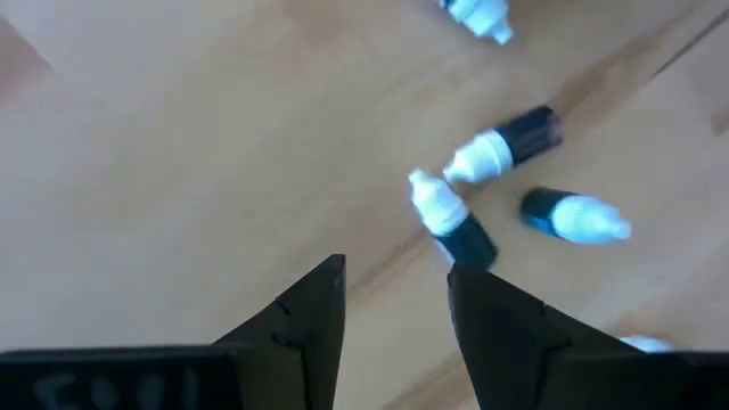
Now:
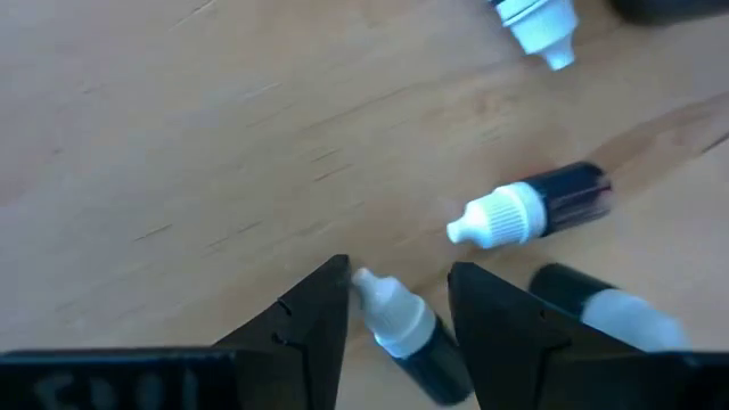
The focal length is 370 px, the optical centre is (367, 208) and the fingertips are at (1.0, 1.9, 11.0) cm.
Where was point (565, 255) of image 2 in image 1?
[541, 178]
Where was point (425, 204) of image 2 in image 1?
[424, 158]
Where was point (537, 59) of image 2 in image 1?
[488, 40]
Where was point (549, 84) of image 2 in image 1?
[503, 55]
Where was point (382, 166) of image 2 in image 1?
[389, 138]
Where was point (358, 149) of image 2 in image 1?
[370, 130]
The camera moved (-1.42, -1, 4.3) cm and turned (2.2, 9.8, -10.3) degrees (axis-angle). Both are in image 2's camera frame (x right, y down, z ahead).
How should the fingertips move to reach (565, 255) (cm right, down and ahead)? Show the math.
Match in image 1: (541, 178)
Lens distortion: small
With the camera's turn undone = (541, 178) rotated by (-2.2, -9.8, 10.3) degrees = (470, 218)
Parallax in x = 470 - 565 = -95 px
Pixels from centre = 470 - 367 = 103 px
Depth = (focal length * move right - pixels from centre * move ahead) / parallax = (370 * (-1.42) - 103 * 4.3) / (-95) = (-525.4 - 442.9) / (-95) = -968.3 / (-95) = 10.2 cm
Right of the camera = (x - centre x) * depth / focal length = (565 - 367) * 10.2 / 370 = 5.5 cm
Down from the camera = (y - centre y) * depth / focal length = (255 - 208) * 10.2 / 370 = 1.3 cm
From the fingertips = (right, down, depth) - fingertips = (5.5, 1.3, 10.2) - (1.0, 1.9, 11.0) = (4.5, -0.6, -0.8) cm
Is that point where the fingertips would close? maybe
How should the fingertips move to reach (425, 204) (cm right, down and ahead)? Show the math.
Match in image 1: (424, 158)
Lens distortion: small
With the camera's turn undone = (424, 158) rotated by (-2.2, -9.8, 10.3) degrees = (367, 178)
Parallax in x = 367 - 425 = -58 px
Pixels from centre = 367 - 367 = 0 px
Depth = (focal length * move right - pixels from centre * move ahead) / parallax = (370 * (-1.42) - 0 * 4.3) / (-58) = (-525.4 - 0) / (-58) = -525.4 / (-58) = 9.1 cm
Right of the camera = (x - centre x) * depth / focal length = (425 - 367) * 9.1 / 370 = 1.4 cm
Down from the camera = (y - centre y) * depth / focal length = (204 - 208) * 9.1 / 370 = -0.1 cm
From the fingertips = (right, down, depth) - fingertips = (1.4, -0.1, 9.1) - (1.0, 1.9, 11.0) = (0.4, -2.0, -1.9) cm
Is that point where the fingertips would close? no
